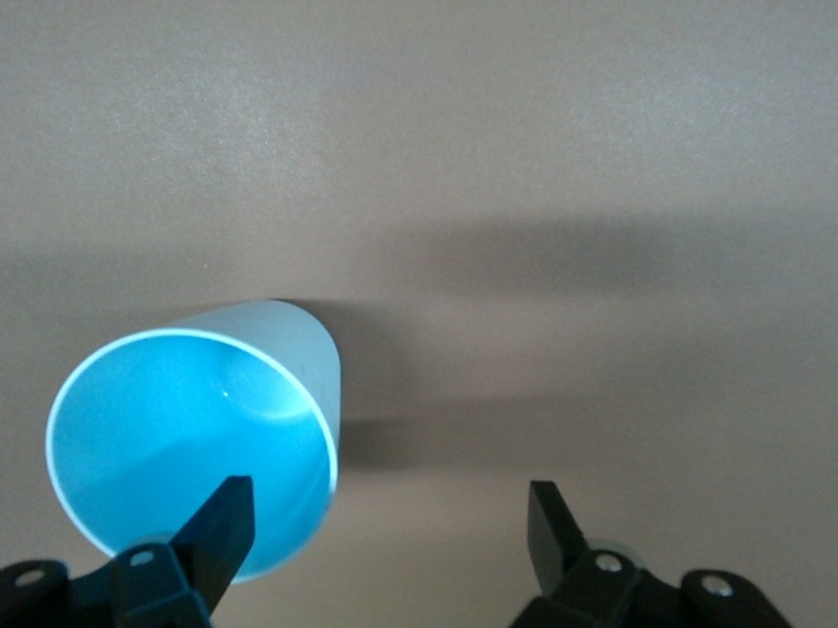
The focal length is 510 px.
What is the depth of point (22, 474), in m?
0.225
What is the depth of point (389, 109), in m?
0.191
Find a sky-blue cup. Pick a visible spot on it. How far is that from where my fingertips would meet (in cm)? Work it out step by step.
Where the fingertips would meet: pixel (391, 511), depth ≈ 16.4 cm
Sky-blue cup: pixel (193, 402), depth ≈ 19.9 cm
Ahead = object depth − fingertip depth = 19.9 − 16.4 = 3.5 cm
Right of the fingertips ≈ -8.0 cm
Down from the fingertips ≈ -3.0 cm
Straight-line distance = √(ahead² + right² + down²) = √(3.5² + (-8.0)² + (-3.0)²) = 9.2 cm
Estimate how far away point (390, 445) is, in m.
0.226
